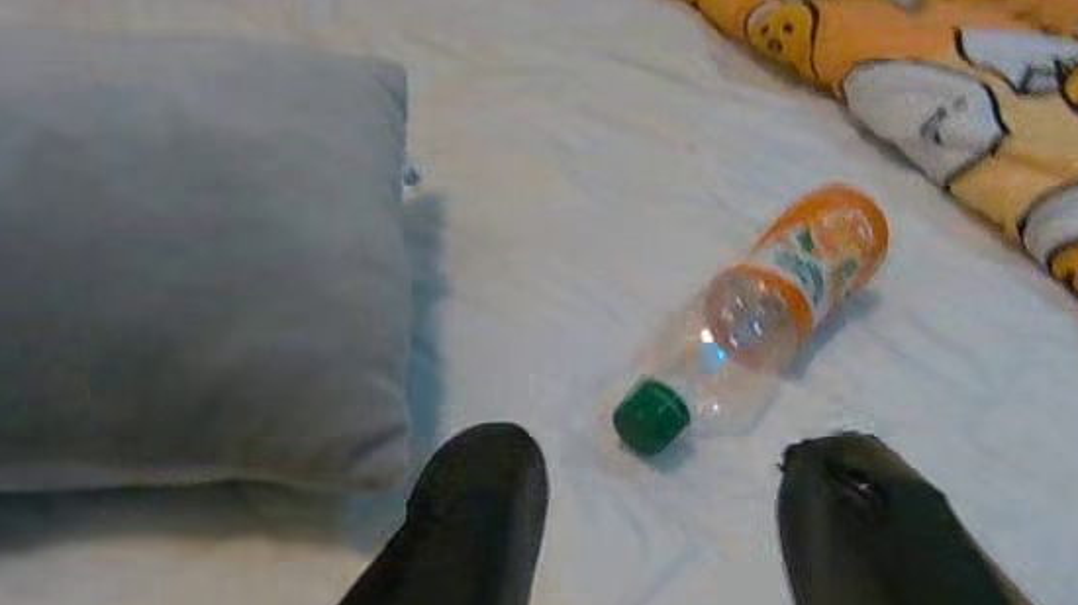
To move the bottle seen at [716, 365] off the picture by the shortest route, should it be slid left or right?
right
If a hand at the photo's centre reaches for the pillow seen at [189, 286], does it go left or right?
left
